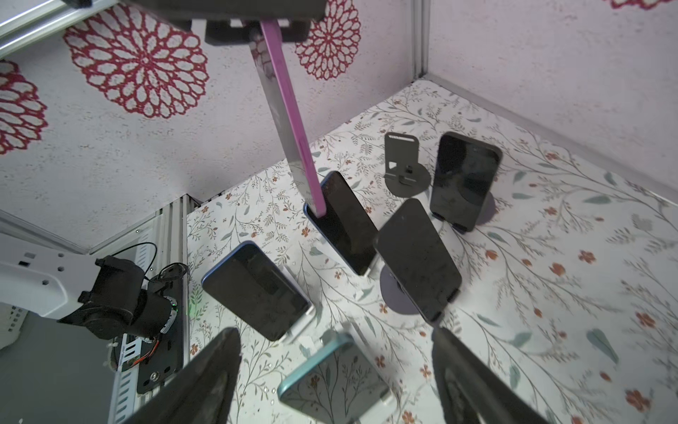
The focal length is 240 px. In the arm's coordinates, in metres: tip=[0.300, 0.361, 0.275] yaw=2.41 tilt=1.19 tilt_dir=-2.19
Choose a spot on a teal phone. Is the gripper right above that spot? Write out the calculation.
Teal phone: at (330, 382)
Spot straight below the gripper: (391, 393)
Offset right in the image ≈ -0.041 m
Offset up in the image ≈ 0.001 m
Image right, in the arm's axes = (cos(yaw), sin(yaw)) = (cos(2.41), sin(2.41)) = (-0.744, 0.668)
Image up, in the arm's axes = (-sin(yaw), cos(yaw)) = (-0.668, -0.744)
Move = offset right × image right + offset up × image up = -0.041 × (-0.744, 0.668) + 0.001 × (-0.668, -0.744) = (0.030, -0.028) m
Goal = tip + move = (0.300, 0.361) + (0.030, -0.028) = (0.330, 0.333) m
Distance to move = √(0.030² + (-0.028)²) = 0.041 m
Lined up (within 0.02 m)? 0.041 ≥ 0.02, so no
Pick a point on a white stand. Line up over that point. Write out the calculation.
White stand: at (385, 400)
Spot straight below the gripper: (391, 393)
Offset right in the image ≈ -0.008 m
Offset up in the image ≈ -0.006 m
Image right, in the arm's axes = (cos(yaw), sin(yaw)) = (cos(2.41), sin(2.41)) = (-0.744, 0.668)
Image up, in the arm's axes = (-sin(yaw), cos(yaw)) = (-0.668, -0.744)
Move = offset right × image right + offset up × image up = -0.008 × (-0.744, 0.668) + (-0.006) × (-0.668, -0.744) = (0.010, -0.001) m
Goal = tip + move = (0.300, 0.361) + (0.010, -0.001) = (0.310, 0.360) m
Distance to move = √(0.010² + (-0.001)²) = 0.010 m
Lined up already (within 0.02 m)? 0.010 < 0.02, so yes
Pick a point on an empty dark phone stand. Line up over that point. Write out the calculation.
Empty dark phone stand: at (403, 165)
Spot straight below the gripper: (391, 393)
Offset right in the image ≈ 0.070 m
Offset up in the image ≈ 0.289 m
Image right, in the arm's axes = (cos(yaw), sin(yaw)) = (cos(2.41), sin(2.41)) = (-0.744, 0.668)
Image up, in the arm's axes = (-sin(yaw), cos(yaw)) = (-0.668, -0.744)
Move = offset right × image right + offset up × image up = 0.070 × (-0.744, 0.668) + 0.289 × (-0.668, -0.744) = (-0.245, -0.168) m
Goal = tip + move = (0.300, 0.361) + (-0.245, -0.168) = (0.055, 0.193) m
Distance to move = √((-0.245)² + (-0.168)²) = 0.297 m
Lined up already (within 0.02 m)? 0.297 ≥ 0.02, so no
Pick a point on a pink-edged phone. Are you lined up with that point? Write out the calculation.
Pink-edged phone: at (283, 95)
Spot straight below the gripper: (391, 393)
Offset right in the image ≈ -0.019 m
Offset up in the image ≈ 0.114 m
Image right, in the arm's axes = (cos(yaw), sin(yaw)) = (cos(2.41), sin(2.41)) = (-0.744, 0.668)
Image up, in the arm's axes = (-sin(yaw), cos(yaw)) = (-0.668, -0.744)
Move = offset right × image right + offset up × image up = -0.019 × (-0.744, 0.668) + 0.114 × (-0.668, -0.744) = (-0.062, -0.098) m
Goal = tip + move = (0.300, 0.361) + (-0.062, -0.098) = (0.238, 0.263) m
Distance to move = √((-0.062)² + (-0.098)²) = 0.116 m
Lined up (within 0.02 m)? 0.116 ≥ 0.02, so no
